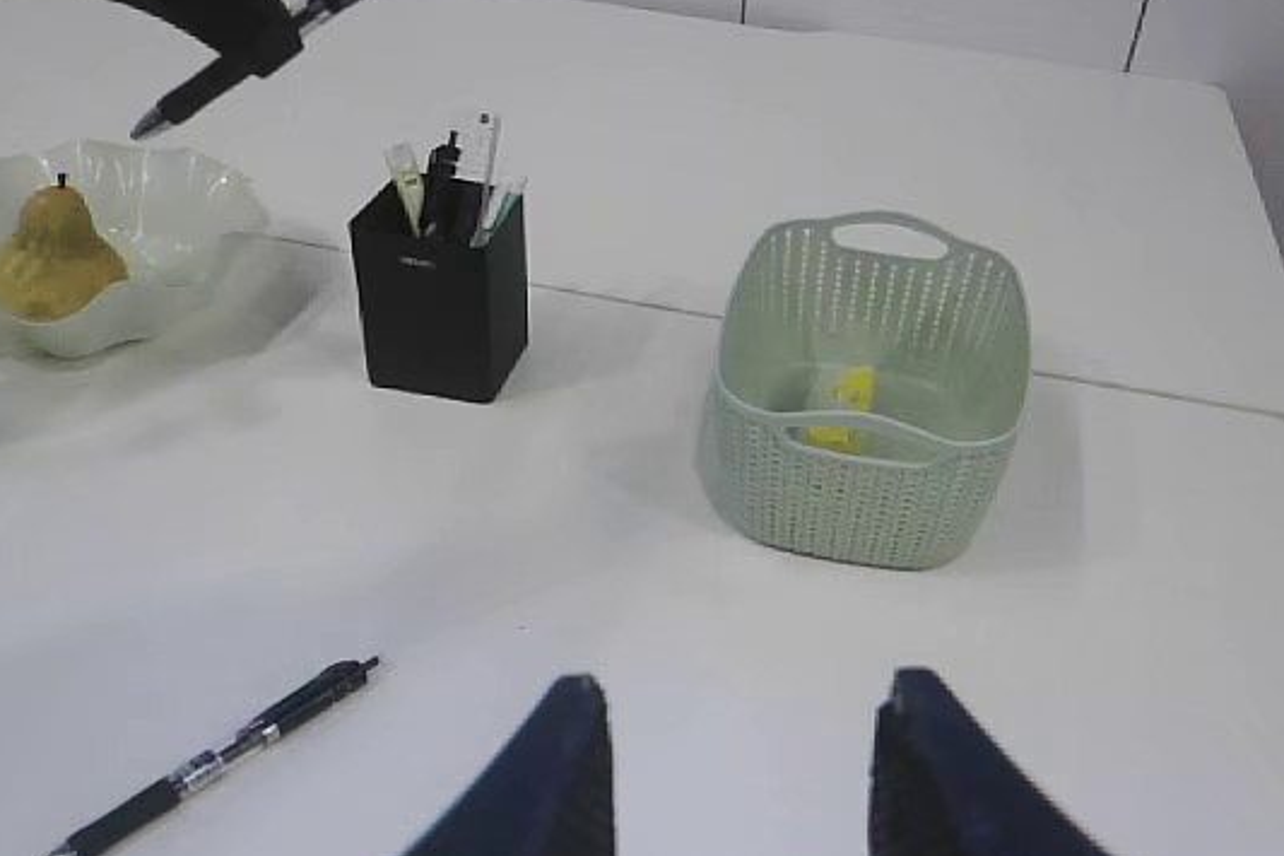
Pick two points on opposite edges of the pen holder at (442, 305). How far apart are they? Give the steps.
Real size ~ 9.4 cm
Edge pixels: (360, 294), (526, 294)
Apparent size = 526 - 360 = 166 px
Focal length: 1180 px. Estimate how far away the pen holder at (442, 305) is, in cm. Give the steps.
Distance = focal length * real size / apparent size = 1180 * 9.4 / 166 = 66.8 cm
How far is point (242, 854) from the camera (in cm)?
44.8
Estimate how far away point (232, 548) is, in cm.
57.5
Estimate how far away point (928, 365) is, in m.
0.722
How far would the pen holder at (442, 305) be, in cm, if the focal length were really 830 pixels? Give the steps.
Distance = focal length * real size / apparent size = 830 * 9.4 / 166 = 47.0 cm
